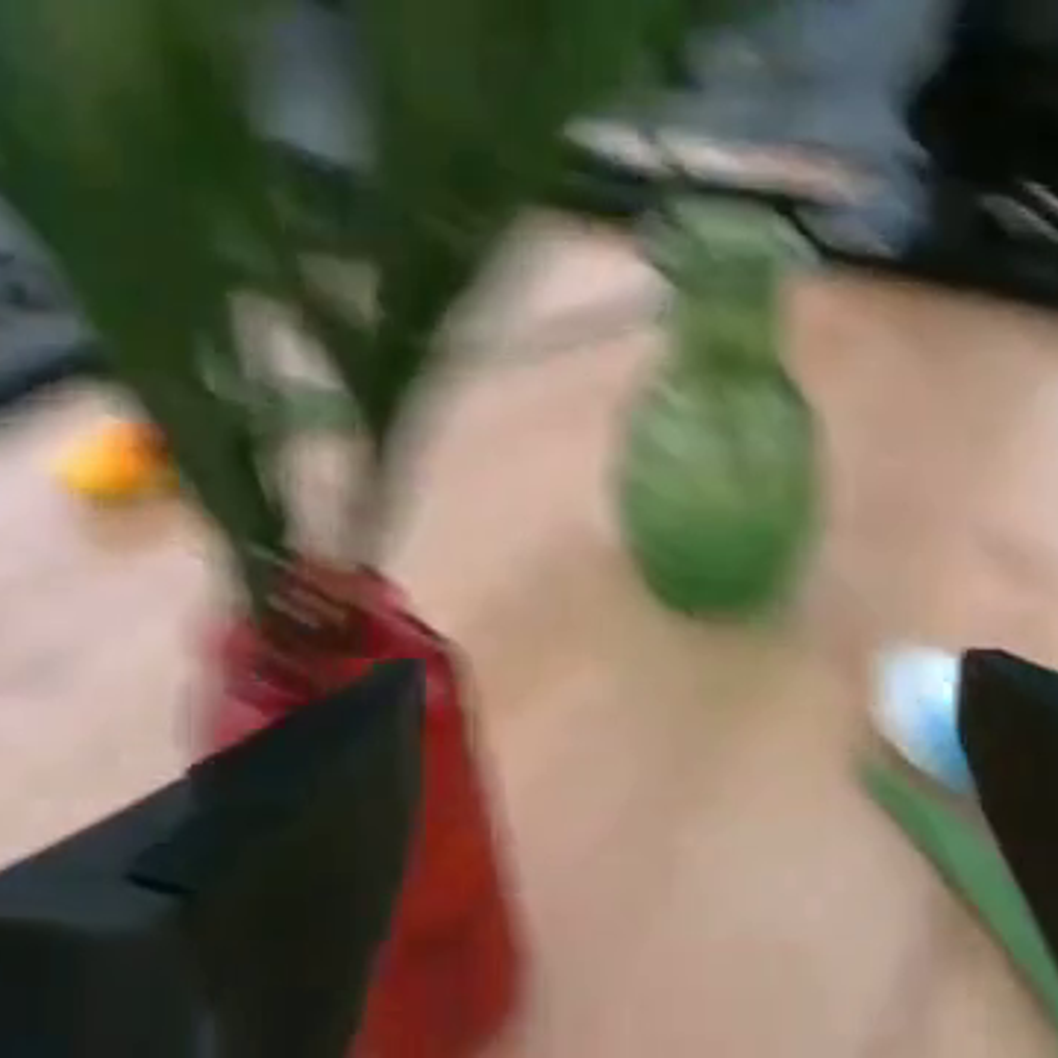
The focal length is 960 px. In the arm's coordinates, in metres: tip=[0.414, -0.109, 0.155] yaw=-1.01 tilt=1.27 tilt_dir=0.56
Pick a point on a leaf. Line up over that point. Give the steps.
Leaf: at (947, 836)
Going straight down, the gripper lands: below the picture
Gap right in the picture ~ 0.092 m
Gap up in the picture ~ 0.092 m
Picture right, in the arm's axes = (cos(yaw), sin(yaw)) = (cos(-1.01), sin(-1.01)) = (0.532, -0.847)
Picture up, in the arm's axes = (-sin(yaw), cos(yaw)) = (0.847, 0.532)
Move = gap right * picture right + gap up * picture up = 0.092 * (0.532, -0.847) + 0.092 * (0.847, 0.532) = (0.127, -0.029) m
Target = tip + move = (0.414, -0.109) + (0.127, -0.029) = (0.541, -0.138) m
Length of the move = sqrt(0.127**2 + (-0.029)**2) = 0.130 m
Lined up before the move (within 0.02 m)? 0.130 >= 0.02, so no
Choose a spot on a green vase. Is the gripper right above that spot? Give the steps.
Green vase: at (718, 471)
Going straight down, the gripper lands: below the picture
Gap right in the picture ~ 0.030 m
Gap up in the picture ~ 0.190 m
Picture right, in the arm's axes = (cos(yaw), sin(yaw)) = (cos(-1.01), sin(-1.01)) = (0.532, -0.847)
Picture up, in the arm's axes = (-sin(yaw), cos(yaw)) = (0.847, 0.532)
Move = gap right * picture right + gap up * picture up = 0.030 * (0.532, -0.847) + 0.190 * (0.847, 0.532) = (0.177, 0.076) m
Target = tip + move = (0.414, -0.109) + (0.177, 0.076) = (0.591, -0.033) m
Length of the move = sqrt(0.177**2 + 0.076**2) = 0.193 m
Lined up (within 0.02 m)? 0.193 >= 0.02, so no
